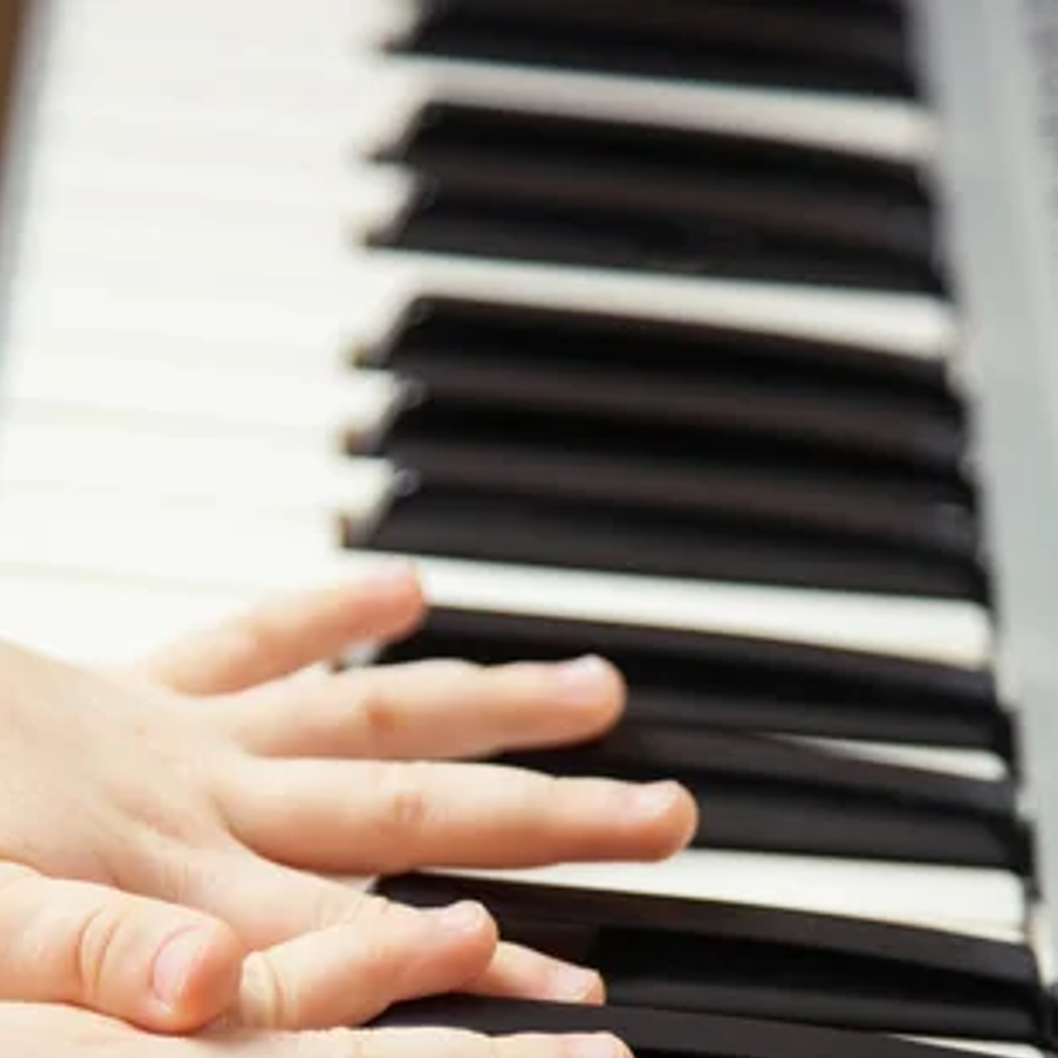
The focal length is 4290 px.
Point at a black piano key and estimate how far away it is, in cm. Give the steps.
Location: (652, 542)
Edge pixels: (350, 522), (980, 576)
Apparent span = √((980 − 350)² + (576 − 522)²) = 632 px
Actual span ≈ 8.8 cm
Distance from the camera = focal length × actual span ÷ apparent span = 4290 × 8.8 ÷ 632 = 59.7 cm
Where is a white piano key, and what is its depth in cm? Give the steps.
Location: (412, 275)
Edge pixels: (15, 255), (953, 323)
Apparent span = √((953 − 15)² + (323 − 255)²) = 940 px
Actual span ≈ 13.9 cm
Distance from the camera = focal length × actual span ÷ apparent span = 4290 × 13.9 ÷ 940 = 63.4 cm
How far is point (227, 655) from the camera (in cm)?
55.9
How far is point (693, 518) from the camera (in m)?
0.60
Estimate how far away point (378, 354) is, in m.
0.62
